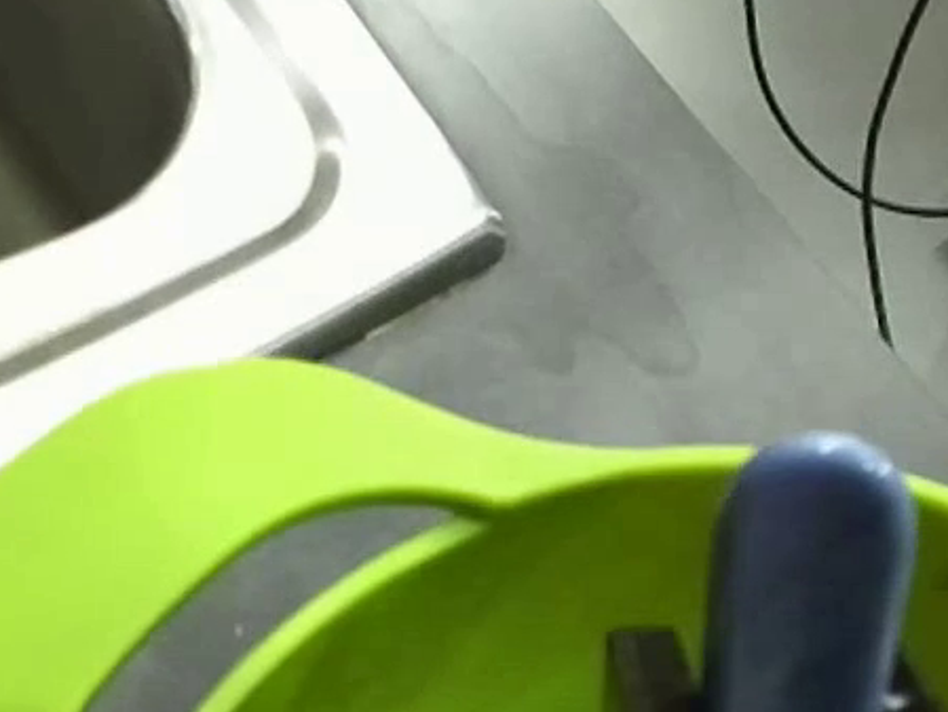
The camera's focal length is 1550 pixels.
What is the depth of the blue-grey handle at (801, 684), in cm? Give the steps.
True size ≈ 1.7 cm
Opposite edges: (705, 669), (882, 698)
Size in the image = √((882 - 705)² + (698 - 669)²) = 179 px
Distance = focal length × true size / size in the image = 1550 × 1.7 / 179 = 14.7 cm
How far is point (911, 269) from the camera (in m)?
1.625
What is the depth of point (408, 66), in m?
0.337
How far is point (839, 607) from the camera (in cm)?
14.6
